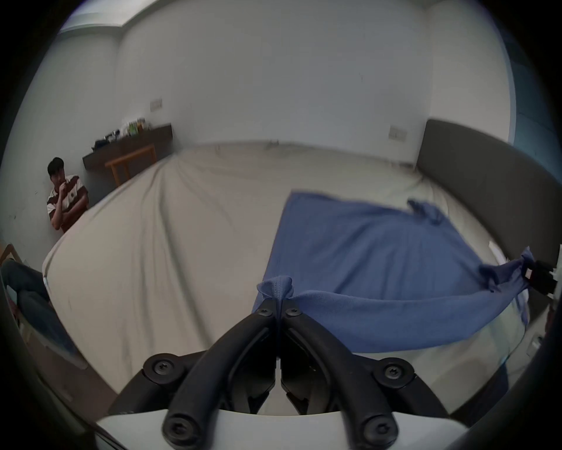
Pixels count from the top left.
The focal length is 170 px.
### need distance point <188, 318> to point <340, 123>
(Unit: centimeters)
141.2 centimeters

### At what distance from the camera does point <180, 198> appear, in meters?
0.478 meters

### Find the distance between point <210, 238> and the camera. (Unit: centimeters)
34.0 centimeters

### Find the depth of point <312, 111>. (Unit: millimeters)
1054 millimeters

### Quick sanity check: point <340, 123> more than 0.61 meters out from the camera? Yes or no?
yes

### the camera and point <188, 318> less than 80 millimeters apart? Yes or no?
no

